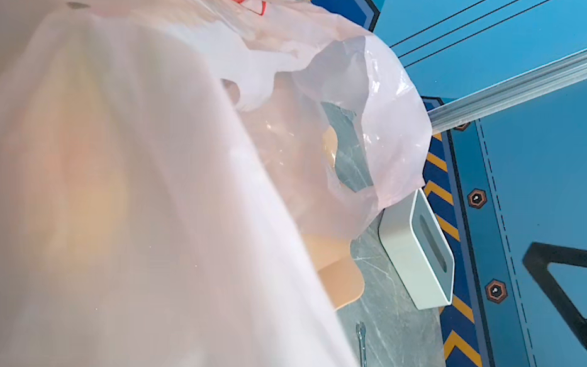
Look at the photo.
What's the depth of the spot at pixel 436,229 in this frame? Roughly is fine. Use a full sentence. From the viewpoint of this photo, the spot at pixel 436,229 is 773 mm away.
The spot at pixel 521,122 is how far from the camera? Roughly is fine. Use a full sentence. From the viewpoint of this photo, the spot at pixel 521,122 is 915 mm away.
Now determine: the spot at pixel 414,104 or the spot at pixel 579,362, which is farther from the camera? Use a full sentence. When the spot at pixel 414,104 and the spot at pixel 579,362 are compared by camera distance, the farther is the spot at pixel 579,362.
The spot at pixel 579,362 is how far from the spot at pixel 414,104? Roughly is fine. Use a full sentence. The spot at pixel 414,104 and the spot at pixel 579,362 are 691 mm apart.
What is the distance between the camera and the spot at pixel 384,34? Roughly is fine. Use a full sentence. From where the picture was taken, the spot at pixel 384,34 is about 829 mm away.
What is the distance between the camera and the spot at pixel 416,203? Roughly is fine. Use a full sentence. As far as I can tell, the spot at pixel 416,203 is 722 mm from the camera.
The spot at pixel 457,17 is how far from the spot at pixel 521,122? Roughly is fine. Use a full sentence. Between the spot at pixel 521,122 and the spot at pixel 457,17, the distance is 301 mm.
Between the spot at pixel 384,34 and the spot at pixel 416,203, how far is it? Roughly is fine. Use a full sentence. As the crow flies, the spot at pixel 416,203 to the spot at pixel 384,34 is 336 mm.
